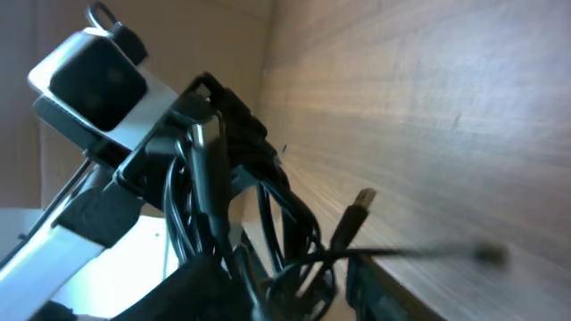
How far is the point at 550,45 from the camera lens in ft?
0.677

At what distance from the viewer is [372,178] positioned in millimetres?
378

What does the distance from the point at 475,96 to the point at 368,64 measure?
17.8cm

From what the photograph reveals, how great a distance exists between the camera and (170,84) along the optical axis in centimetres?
83.1

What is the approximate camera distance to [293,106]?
654mm

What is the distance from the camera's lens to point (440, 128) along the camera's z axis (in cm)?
28.7

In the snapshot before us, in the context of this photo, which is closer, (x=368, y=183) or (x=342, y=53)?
(x=368, y=183)

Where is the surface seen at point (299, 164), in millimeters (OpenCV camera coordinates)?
(34, 10, 595)

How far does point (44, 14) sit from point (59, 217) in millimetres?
756

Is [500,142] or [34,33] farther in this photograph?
[34,33]

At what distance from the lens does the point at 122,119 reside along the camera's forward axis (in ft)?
0.592

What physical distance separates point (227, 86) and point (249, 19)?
0.687 feet

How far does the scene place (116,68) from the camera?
16.5 cm

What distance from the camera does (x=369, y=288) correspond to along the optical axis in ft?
0.253

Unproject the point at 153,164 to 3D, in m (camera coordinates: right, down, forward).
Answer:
(-0.081, 0.003, 0.180)

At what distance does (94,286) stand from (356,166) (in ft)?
8.599

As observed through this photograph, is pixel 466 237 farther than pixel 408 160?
No

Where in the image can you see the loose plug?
(354,214)
